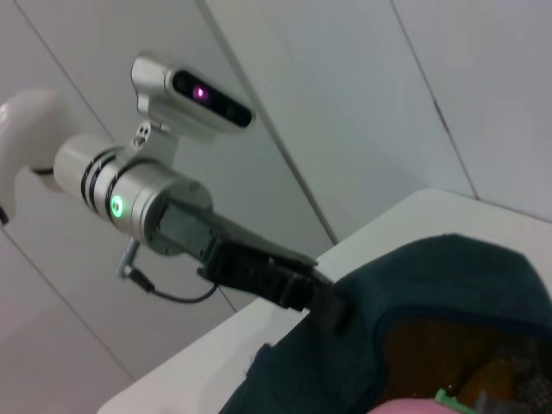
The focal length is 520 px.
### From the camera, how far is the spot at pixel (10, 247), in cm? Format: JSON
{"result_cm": 127.2}

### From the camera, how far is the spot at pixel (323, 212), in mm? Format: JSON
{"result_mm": 1313}

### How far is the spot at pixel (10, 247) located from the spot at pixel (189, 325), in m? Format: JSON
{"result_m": 0.488}

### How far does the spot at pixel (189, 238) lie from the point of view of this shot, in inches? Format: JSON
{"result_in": 12.3}

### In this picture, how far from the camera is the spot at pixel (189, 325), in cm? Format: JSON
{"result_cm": 143.2}

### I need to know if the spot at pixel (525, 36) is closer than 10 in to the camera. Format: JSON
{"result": false}

